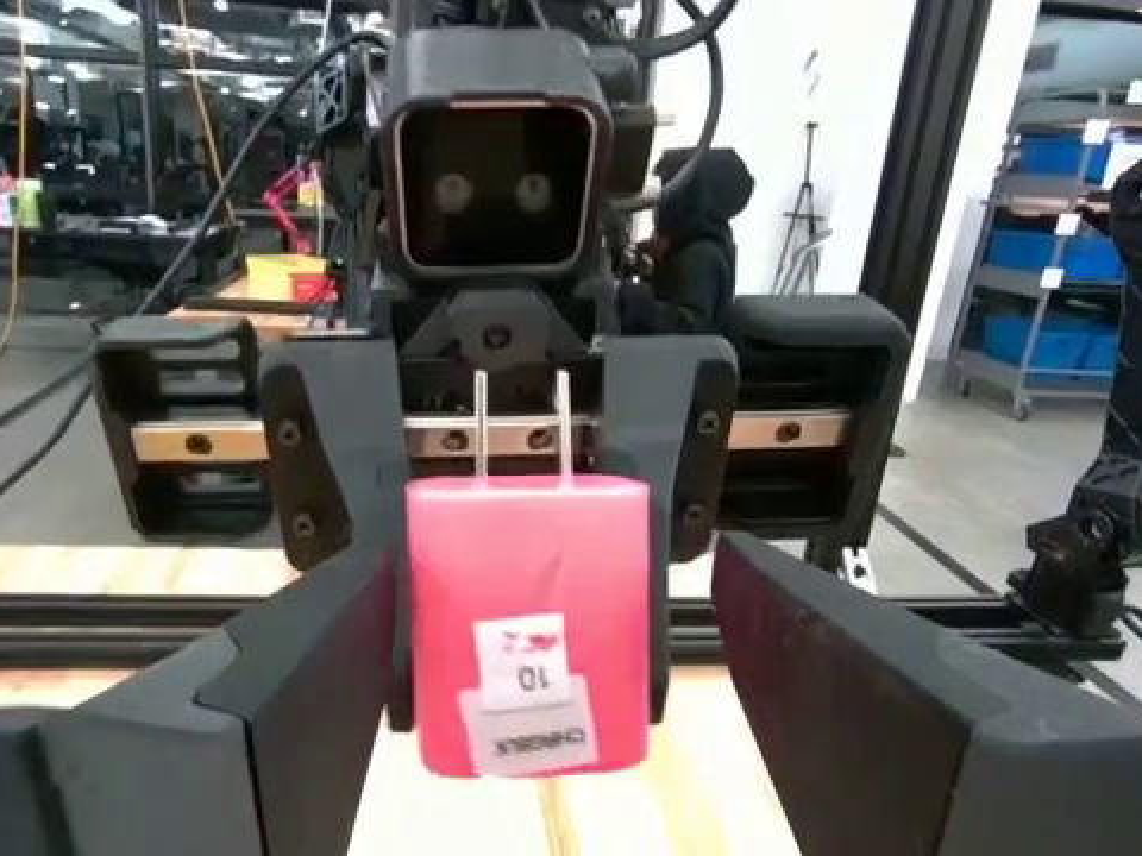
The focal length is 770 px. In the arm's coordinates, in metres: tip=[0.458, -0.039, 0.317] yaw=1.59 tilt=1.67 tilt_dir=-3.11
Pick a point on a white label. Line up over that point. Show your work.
White label: at (531, 740)
Where the gripper would land: (564, 570)
Offset right in the picture ~ -0.004 m
Offset up in the picture ~ -0.015 m
Picture right, in the arm's axes = (cos(yaw), sin(yaw)) = (cos(1.59), sin(1.59)) = (-0.019, 1.000)
Picture up, in the arm's axes = (-sin(yaw), cos(yaw)) = (-1.000, -0.019)
Move = offset right * picture right + offset up * picture up = -0.004 * (-0.019, 1.000) + (-0.015) * (-1.000, -0.019) = (0.015, -0.004) m
Goal = tip + move = (0.458, -0.039) + (0.015, -0.004) = (0.473, -0.043) m
Length of the move = sqrt(0.015**2 + (-0.004)**2) = 0.016 m
Already lined up (within 0.02 m)? 0.016 < 0.02, so yes
